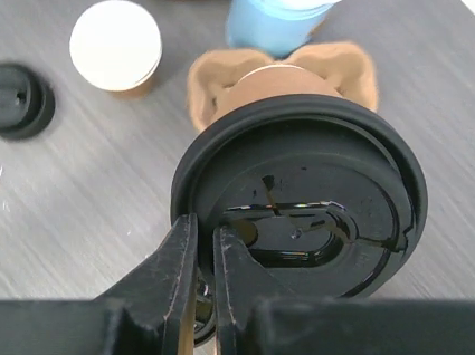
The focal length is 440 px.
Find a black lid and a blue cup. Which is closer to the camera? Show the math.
Black lid: pixel (11, 97), depth ~ 49.1 cm
Blue cup: pixel (274, 28), depth ~ 44.5 cm
Depths: 44.5 < 49.1
Closer: blue cup
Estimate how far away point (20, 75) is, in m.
0.492
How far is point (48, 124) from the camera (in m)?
0.528
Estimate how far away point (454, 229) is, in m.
0.541
